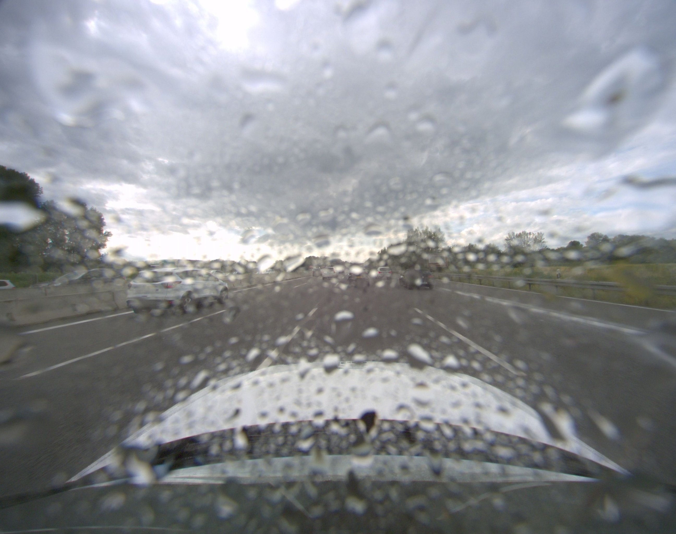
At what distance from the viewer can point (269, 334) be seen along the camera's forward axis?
5913 mm

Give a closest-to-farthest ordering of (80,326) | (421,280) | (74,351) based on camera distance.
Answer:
(74,351), (80,326), (421,280)

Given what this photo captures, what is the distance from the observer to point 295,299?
1225 cm

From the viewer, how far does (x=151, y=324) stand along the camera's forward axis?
722 centimetres

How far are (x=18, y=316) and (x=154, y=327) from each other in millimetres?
4427

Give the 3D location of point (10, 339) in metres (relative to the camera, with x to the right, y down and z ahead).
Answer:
(-7.76, 1.71, 5.91)

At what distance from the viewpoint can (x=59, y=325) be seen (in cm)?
738

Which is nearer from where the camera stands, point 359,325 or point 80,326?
point 359,325

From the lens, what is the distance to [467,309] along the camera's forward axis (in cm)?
885

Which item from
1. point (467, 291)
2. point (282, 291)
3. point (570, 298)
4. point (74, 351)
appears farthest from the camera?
point (282, 291)

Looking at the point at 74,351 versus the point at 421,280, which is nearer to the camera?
the point at 74,351

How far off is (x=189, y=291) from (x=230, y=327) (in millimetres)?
3986

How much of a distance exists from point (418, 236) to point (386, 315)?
4737 centimetres

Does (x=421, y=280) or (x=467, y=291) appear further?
(x=421, y=280)

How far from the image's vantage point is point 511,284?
1763 centimetres

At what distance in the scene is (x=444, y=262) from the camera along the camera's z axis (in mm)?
45068

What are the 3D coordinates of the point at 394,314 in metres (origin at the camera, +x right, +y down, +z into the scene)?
(1.65, 1.52, 8.04)

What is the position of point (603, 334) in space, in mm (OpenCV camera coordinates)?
(5483, 1426, 5318)

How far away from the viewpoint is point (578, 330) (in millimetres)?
5610

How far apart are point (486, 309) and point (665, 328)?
3743 mm

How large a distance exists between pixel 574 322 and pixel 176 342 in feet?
30.9

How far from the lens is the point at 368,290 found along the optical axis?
1659 centimetres

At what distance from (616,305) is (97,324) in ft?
53.8
